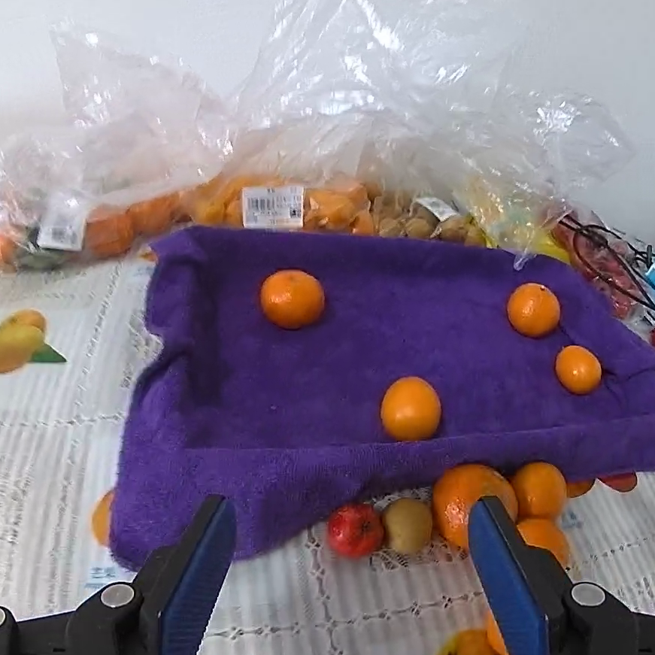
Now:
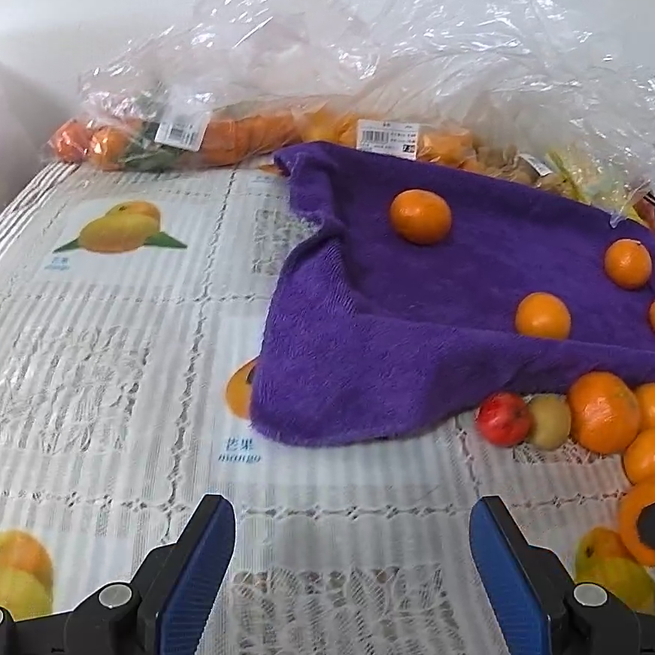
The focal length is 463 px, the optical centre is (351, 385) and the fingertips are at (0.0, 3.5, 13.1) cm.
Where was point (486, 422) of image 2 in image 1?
[333, 537]
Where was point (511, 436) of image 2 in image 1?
[360, 550]
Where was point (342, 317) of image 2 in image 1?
[173, 454]
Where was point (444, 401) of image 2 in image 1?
[283, 525]
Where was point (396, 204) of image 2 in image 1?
[266, 290]
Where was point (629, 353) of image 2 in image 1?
[507, 438]
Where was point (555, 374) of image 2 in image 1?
[415, 474]
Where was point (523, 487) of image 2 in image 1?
[378, 597]
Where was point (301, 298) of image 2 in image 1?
[145, 429]
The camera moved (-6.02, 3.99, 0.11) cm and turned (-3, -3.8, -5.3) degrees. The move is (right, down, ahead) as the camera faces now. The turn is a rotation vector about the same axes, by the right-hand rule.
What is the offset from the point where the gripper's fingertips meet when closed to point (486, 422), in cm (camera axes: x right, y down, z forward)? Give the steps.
In image 1: (333, 537)
Lens distortion: small
Corrected for the turn = (333, 537) rotated by (3, 3.8, 5.3) degrees = (351, 510)
Disparity in x = 351 - 486 = -135 px
Pixels from centre = 351 - 351 = 0 px
Depth = (focal length * move right - pixels from centre * move ahead) / disparity = (463 * (-6.02) - 0 * 0.11) / (-135) = (-2787.26 - 0) / (-135) = -2787.26 / (-135) = 20.6 cm
Right of the camera: about 6.2 cm
Down from the camera: about 1.7 cm
From the fingertips = (right, down, depth) - fingertips = (6.2, 1.7, 20.6) - (0.0, 3.5, 13.1) = (6.2, -1.8, 7.5) cm
Between the fingers? no
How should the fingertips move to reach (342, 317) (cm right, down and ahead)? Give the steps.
In image 1: (173, 454)
Lens distortion: too large to triangulate
Estimated depth: about 18.4 cm
Right of the camera = (x - centre x) * depth / focal length = (342 - 351) * 18.4 / 463 = -0.4 cm
Down from the camera = (y - centre y) * depth / focal length = (317 - 385) * 18.4 / 463 = -2.7 cm
From the fingertips = (right, down, depth) - fingertips = (-0.4, -2.7, 18.4) - (0.0, 3.5, 13.1) = (-0.4, -6.2, 5.3) cm
Between the fingers? no
